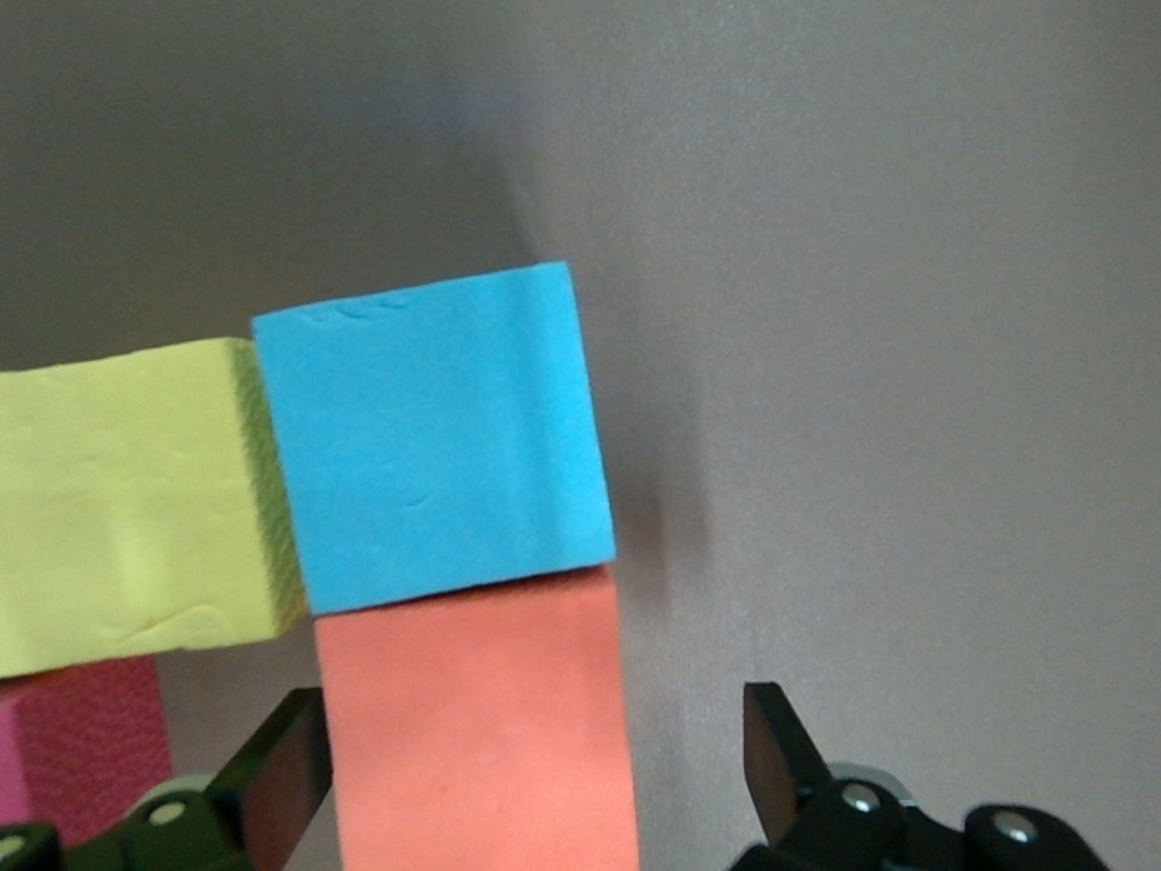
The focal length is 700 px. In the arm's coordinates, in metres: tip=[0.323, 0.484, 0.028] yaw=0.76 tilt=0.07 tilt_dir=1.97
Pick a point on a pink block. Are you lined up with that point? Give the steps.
Pink block: pixel (478, 706)
Going straight down, the gripper lands at: (538, 694)
Error right in the picture ≈ -0.010 m
Error up in the picture ≈ 0.008 m
Picture right, in the arm's axes = (cos(yaw), sin(yaw)) = (cos(0.76), sin(0.76)) = (0.725, 0.689)
Picture up, in the arm's axes = (-sin(yaw), cos(yaw)) = (-0.689, 0.725)
Move = error right × picture right + error up × picture up = -0.010 × (0.725, 0.689) + 0.008 × (-0.689, 0.725) = (-0.013, -0.001) m
Target = tip + move = (0.323, 0.484) + (-0.013, -0.001) = (0.310, 0.483) m
Length of the move = √((-0.013)² + (-0.001)²) = 0.013 m
Lined up (within 0.02 m)? 0.013 < 0.02, so yes
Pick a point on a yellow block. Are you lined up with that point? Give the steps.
Yellow block: pixel (147, 543)
Going straight down, the gripper lands at: (538, 694)
Error right in the picture ≈ -0.073 m
Error up in the picture ≈ 0.042 m
Picture right, in the arm's axes = (cos(yaw), sin(yaw)) = (cos(0.76), sin(0.76)) = (0.725, 0.689)
Picture up, in the arm's axes = (-sin(yaw), cos(yaw)) = (-0.689, 0.725)
Move = error right × picture right + error up × picture up = -0.073 × (0.725, 0.689) + 0.042 × (-0.689, 0.725) = (-0.082, -0.020) m
Target = tip + move = (0.323, 0.484) + (-0.082, -0.020) = (0.241, 0.464) m
Length of the move = √((-0.082)² + (-0.020)²) = 0.084 m
Lined up (within 0.02 m)? 0.084 ≥ 0.02, so no
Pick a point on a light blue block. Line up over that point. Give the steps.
Light blue block: pixel (432, 407)
Going straight down, the gripper lands at: (538, 694)
Error right in the picture ≈ -0.018 m
Error up in the picture ≈ 0.067 m
Picture right, in the arm's axes = (cos(yaw), sin(yaw)) = (cos(0.76), sin(0.76)) = (0.725, 0.689)
Picture up, in the arm's axes = (-sin(yaw), cos(yaw)) = (-0.689, 0.725)
Move = error right × picture right + error up × picture up = -0.018 × (0.725, 0.689) + 0.067 × (-0.689, 0.725) = (-0.059, 0.036) m
Target = tip + move = (0.323, 0.484) + (-0.059, 0.036) = (0.264, 0.520) m
Length of the move = √((-0.059)² + 0.036²) = 0.069 m
Lined up already (within 0.02 m)? 0.069 ≥ 0.02, so no
